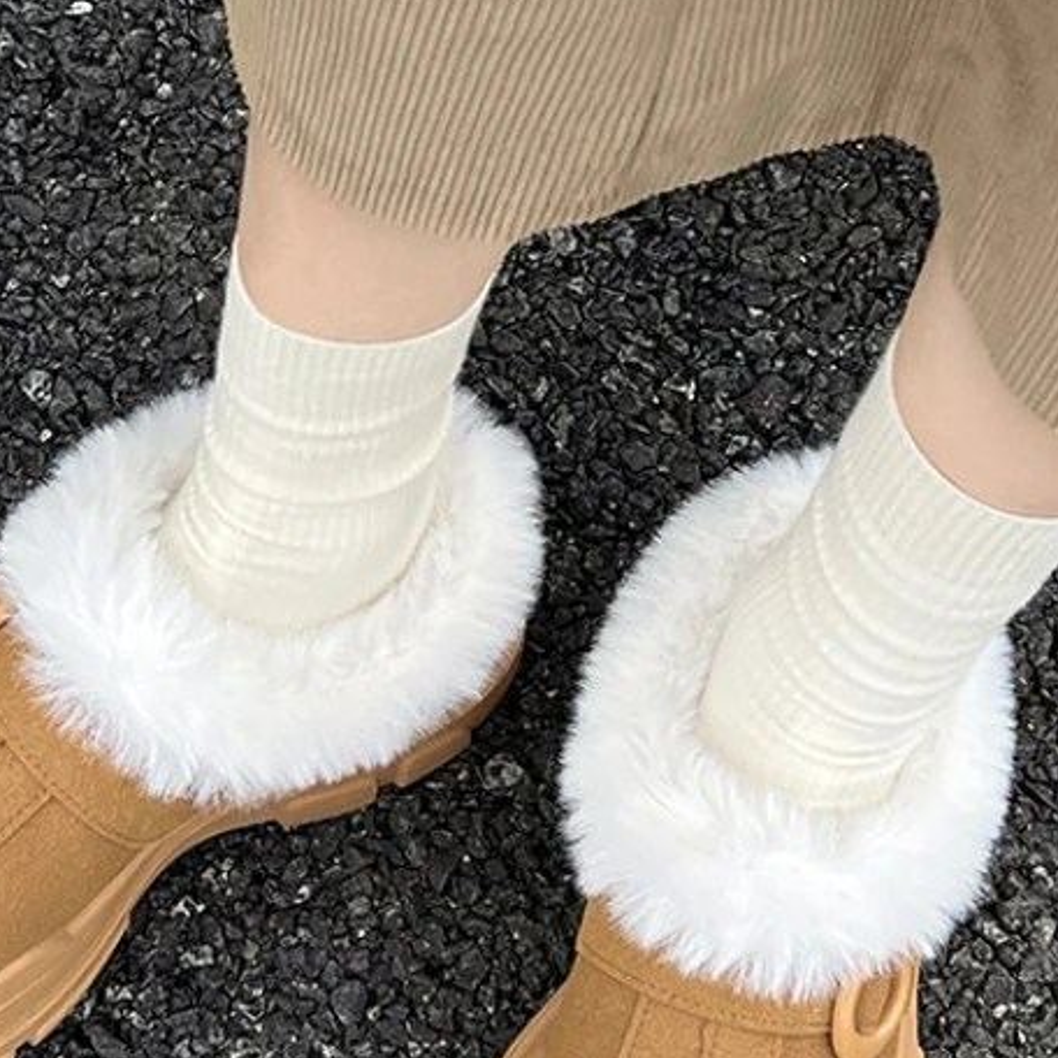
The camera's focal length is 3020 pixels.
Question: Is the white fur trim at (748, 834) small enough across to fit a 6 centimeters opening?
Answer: no

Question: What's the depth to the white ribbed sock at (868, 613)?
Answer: 68.2 centimeters

